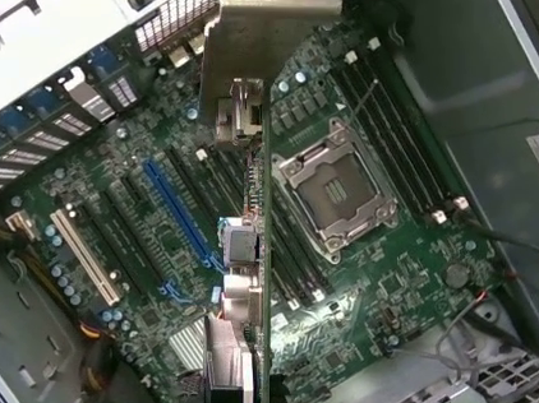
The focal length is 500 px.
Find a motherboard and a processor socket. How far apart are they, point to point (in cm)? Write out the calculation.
Motherboard: at (374, 265), depth ≈ 41.4 cm
Processor socket: at (335, 186), depth ≈ 40.3 cm
Difference in the image plane ≈ 7.3 cm
Depth difference = 41.4 - 40.3 = 1.1 cm
Straight-line distance = sqrt(difference in the image plane^2 + depth difference^2) = sqrt(7.3^2 + 1.1^2) = 7.4 cm
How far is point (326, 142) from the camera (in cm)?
39.8
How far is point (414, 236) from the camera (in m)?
0.41
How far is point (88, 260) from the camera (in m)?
0.40
